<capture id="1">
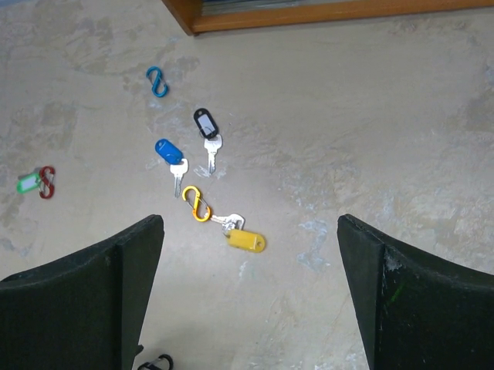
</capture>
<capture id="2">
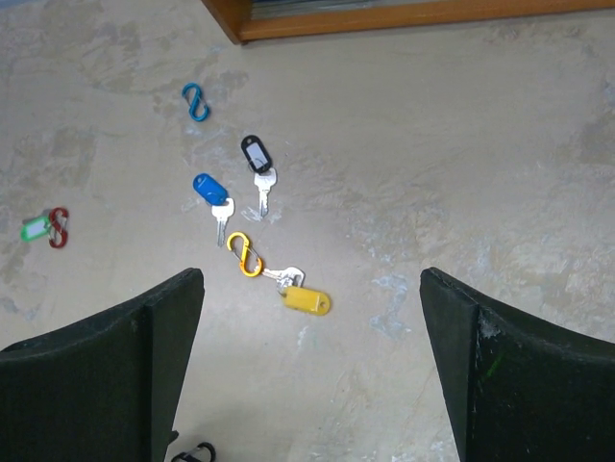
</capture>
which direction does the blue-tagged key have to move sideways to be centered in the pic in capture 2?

Right.

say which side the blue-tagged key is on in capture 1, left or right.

Left.

